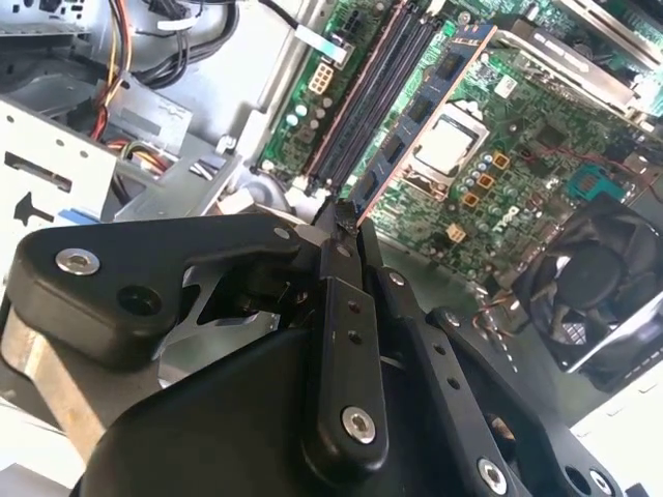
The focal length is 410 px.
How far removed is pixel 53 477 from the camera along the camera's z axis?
387 mm

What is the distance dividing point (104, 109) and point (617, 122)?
316 millimetres

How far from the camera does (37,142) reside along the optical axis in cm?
17.4

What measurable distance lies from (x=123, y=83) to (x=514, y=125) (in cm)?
27.5

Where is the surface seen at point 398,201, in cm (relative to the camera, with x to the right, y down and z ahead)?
(5.6, -3.8, 34.0)

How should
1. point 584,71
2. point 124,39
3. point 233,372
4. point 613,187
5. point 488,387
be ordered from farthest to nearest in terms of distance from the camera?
point 613,187 > point 124,39 > point 584,71 > point 488,387 > point 233,372

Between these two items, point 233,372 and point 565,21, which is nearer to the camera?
point 233,372

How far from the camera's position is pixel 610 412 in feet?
0.754

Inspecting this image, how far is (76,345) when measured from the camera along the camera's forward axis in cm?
6.5

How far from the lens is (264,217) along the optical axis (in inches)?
4.52

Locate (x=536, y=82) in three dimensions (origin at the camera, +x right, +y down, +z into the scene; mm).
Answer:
(148, -119, 292)

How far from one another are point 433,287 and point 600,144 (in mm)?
172

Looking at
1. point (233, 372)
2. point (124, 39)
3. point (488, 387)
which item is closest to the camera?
point (233, 372)

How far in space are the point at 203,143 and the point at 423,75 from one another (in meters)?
0.174

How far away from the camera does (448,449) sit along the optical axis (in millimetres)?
67

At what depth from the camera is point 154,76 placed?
287 mm

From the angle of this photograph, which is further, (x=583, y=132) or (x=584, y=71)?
(x=583, y=132)

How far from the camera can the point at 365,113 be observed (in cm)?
29.9

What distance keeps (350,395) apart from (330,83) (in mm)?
264

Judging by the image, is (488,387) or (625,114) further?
(625,114)

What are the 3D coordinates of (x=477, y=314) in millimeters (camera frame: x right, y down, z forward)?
(120, 55, 336)

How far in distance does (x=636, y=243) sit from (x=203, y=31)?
0.317 meters

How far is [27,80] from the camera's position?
23.6cm
